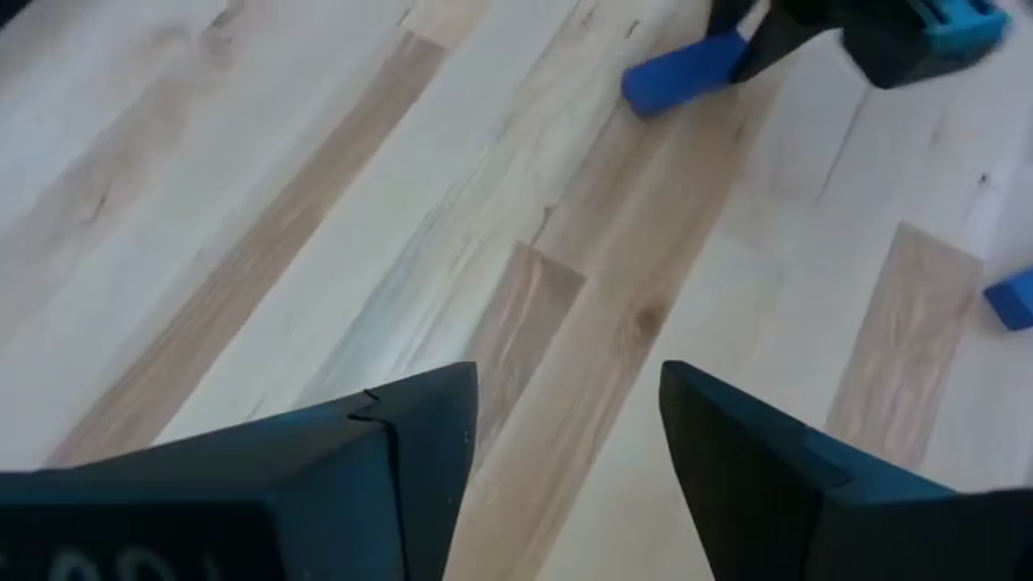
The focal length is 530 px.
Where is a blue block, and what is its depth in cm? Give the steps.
Pixel: (686, 73)
Edge pixels: (677, 50), (696, 95)
Size in the image = sqrt((696 - 677)**2 + (95 - 50)**2) = 49 px
Real size ~ 2.8 cm
Distance = focal length * real size / size in the image = 530 * 2.8 / 49 = 30.3 cm
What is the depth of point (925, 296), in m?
0.268
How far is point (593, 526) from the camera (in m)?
0.226
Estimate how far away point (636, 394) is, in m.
0.245
